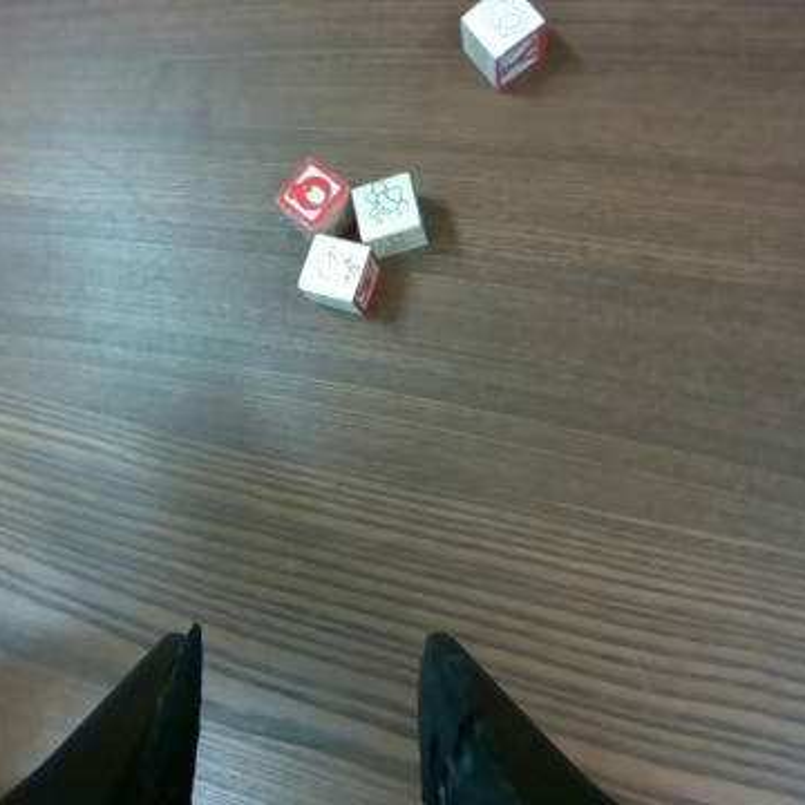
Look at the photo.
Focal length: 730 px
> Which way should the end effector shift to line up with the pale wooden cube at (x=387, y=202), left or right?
right
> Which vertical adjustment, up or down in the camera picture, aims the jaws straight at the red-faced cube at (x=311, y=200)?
up
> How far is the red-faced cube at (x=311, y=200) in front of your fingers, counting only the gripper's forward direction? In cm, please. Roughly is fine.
approx. 31 cm
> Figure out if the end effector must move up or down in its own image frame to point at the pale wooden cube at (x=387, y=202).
up
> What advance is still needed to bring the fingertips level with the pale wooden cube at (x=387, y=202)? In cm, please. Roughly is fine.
approx. 30 cm
